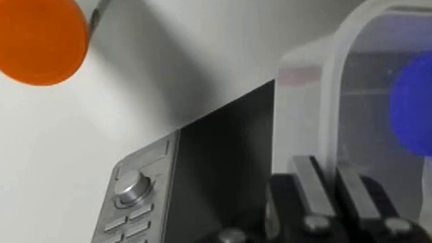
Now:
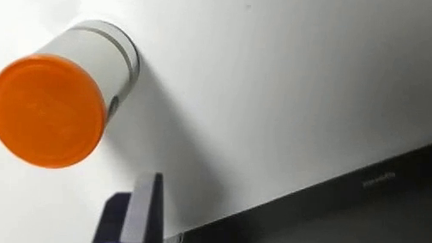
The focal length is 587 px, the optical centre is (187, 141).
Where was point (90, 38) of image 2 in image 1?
out of view
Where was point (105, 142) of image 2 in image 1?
[93, 53]
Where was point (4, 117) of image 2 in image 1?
out of view
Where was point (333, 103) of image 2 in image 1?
out of view
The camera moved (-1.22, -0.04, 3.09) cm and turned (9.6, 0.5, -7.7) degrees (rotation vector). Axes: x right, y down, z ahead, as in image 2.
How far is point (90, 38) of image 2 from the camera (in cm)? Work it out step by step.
In image 1: out of view, so can't triangulate
Depth by eye ≈ 44.1 cm
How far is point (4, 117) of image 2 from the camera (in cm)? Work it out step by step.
In image 1: out of view, so can't triangulate
Depth by eye ≈ 38.1 cm
